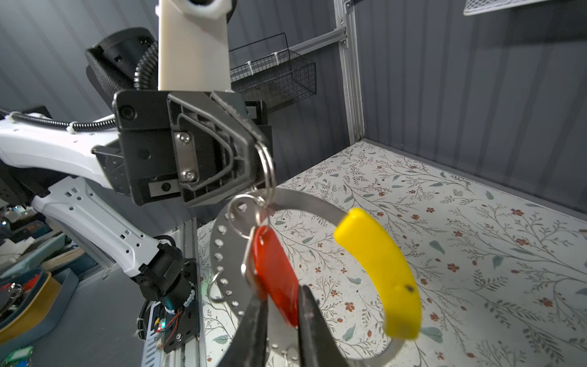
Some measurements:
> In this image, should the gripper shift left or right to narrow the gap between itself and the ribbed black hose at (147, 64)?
left
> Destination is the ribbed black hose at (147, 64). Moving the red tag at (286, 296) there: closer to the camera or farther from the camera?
farther
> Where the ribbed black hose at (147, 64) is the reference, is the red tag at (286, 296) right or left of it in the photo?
right
